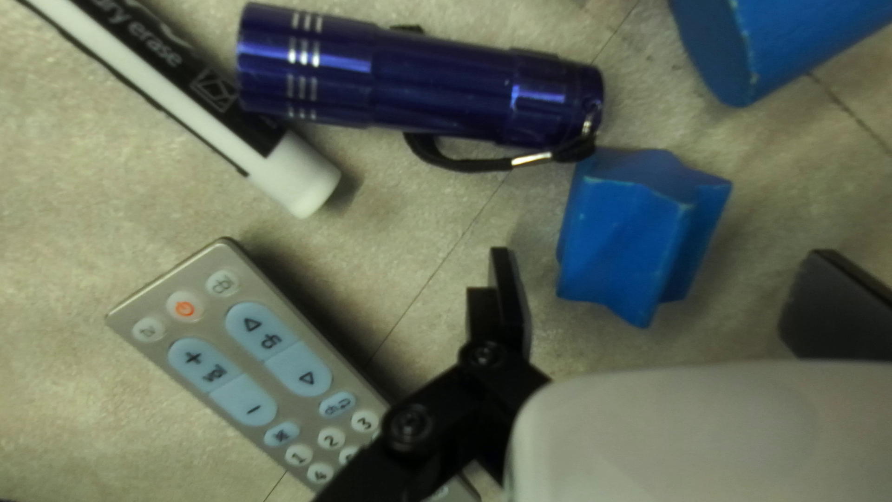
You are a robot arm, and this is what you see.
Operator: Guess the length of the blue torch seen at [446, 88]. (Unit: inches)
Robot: 3.3
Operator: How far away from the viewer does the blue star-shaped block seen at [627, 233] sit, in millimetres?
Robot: 132
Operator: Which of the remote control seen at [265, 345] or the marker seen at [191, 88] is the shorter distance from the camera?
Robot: marker
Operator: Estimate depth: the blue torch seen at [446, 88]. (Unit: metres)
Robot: 0.117
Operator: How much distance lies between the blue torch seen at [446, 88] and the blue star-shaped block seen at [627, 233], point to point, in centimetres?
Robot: 6.1
